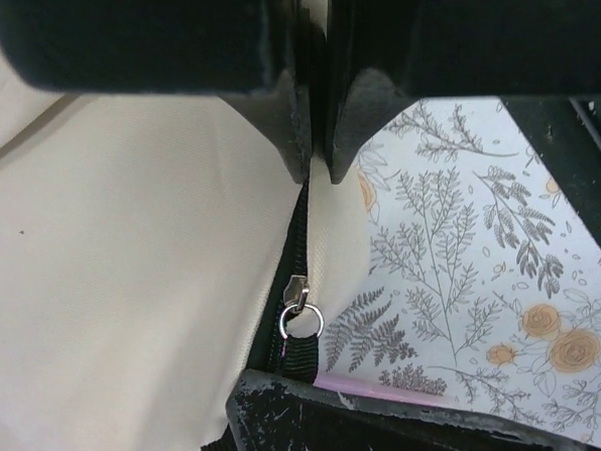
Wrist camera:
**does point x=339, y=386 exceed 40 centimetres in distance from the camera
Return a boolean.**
false

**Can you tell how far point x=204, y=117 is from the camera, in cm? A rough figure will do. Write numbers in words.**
nineteen centimetres

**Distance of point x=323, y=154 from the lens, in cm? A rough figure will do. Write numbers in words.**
twelve centimetres

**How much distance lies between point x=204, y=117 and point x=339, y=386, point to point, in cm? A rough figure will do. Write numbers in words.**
twenty-three centimetres

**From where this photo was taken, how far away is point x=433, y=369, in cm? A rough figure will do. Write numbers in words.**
thirty-three centimetres

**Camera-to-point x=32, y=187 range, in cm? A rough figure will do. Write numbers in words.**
twenty centimetres

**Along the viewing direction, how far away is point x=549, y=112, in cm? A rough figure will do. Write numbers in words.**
twenty-six centimetres

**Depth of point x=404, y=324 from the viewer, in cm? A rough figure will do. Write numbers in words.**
thirty-two centimetres

